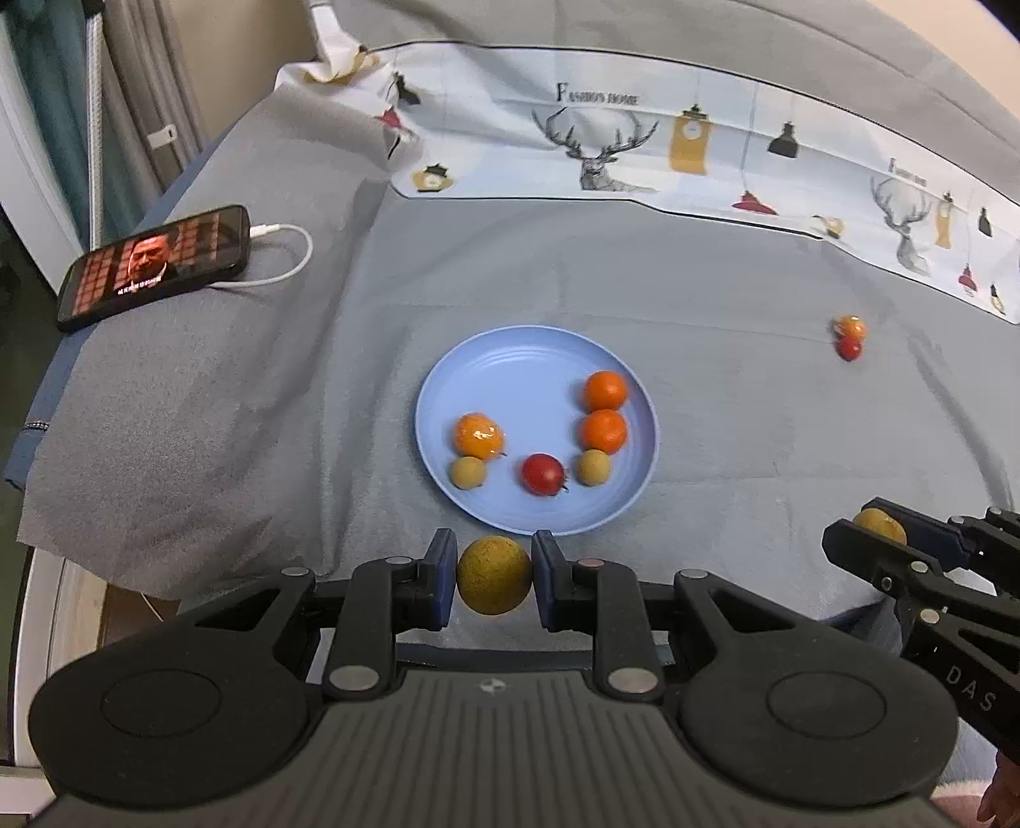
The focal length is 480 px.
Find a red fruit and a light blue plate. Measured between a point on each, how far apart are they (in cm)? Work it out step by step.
Red fruit: pixel (542, 474), depth ≈ 34.6 cm
Light blue plate: pixel (503, 362), depth ≈ 41.4 cm
Difference across the image ≈ 9.5 cm
Depth difference = 41.4 - 34.6 = 6.8 cm
Distance = √(difference across the image² + depth difference²) = √(9.5² + 6.8²) = 11.7 cm
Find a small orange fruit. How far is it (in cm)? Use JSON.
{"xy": [852, 327], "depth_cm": 45.5}
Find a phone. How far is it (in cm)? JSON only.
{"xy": [150, 264], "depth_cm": 24.7}
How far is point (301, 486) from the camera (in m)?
0.323
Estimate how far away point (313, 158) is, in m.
0.370
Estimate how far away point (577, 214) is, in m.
0.547
